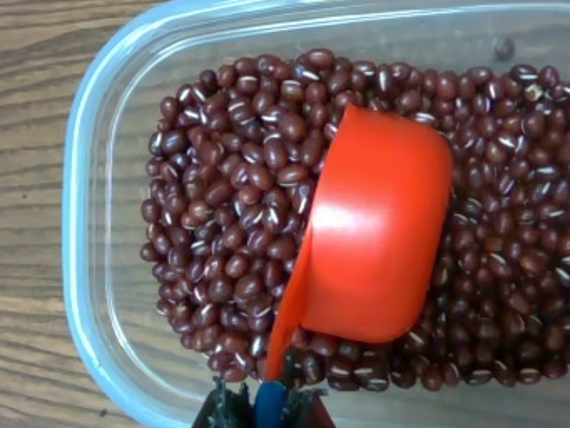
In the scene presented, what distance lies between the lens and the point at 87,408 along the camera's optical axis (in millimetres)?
231

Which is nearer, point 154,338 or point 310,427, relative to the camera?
point 310,427

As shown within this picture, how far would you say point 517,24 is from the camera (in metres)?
0.18

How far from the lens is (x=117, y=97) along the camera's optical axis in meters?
0.15

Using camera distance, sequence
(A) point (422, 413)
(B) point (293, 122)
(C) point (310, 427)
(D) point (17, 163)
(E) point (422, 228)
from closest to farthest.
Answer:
1. (C) point (310, 427)
2. (E) point (422, 228)
3. (B) point (293, 122)
4. (A) point (422, 413)
5. (D) point (17, 163)

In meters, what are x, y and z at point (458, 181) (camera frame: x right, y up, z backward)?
(0.048, 0.009, -0.150)

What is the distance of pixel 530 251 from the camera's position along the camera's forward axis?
0.478 feet

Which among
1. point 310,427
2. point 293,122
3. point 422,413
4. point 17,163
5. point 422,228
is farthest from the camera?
point 17,163

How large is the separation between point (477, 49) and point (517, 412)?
123 millimetres

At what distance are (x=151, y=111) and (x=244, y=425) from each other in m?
0.11

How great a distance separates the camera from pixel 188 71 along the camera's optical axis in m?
0.15

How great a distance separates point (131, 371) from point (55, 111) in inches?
5.58

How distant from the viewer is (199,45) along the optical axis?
14.7cm

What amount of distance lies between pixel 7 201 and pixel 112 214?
12.0 centimetres

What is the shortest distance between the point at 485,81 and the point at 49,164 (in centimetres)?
18.4

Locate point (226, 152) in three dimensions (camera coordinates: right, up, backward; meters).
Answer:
(-0.017, 0.017, -0.156)

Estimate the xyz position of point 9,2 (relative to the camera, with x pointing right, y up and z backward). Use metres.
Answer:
(-0.127, 0.097, -0.249)

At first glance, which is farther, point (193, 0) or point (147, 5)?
point (147, 5)

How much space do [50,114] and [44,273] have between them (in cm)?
7.1

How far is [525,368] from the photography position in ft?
0.46

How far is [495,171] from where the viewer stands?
0.494 ft

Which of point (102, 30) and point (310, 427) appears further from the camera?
point (102, 30)

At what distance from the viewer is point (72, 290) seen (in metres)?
0.14
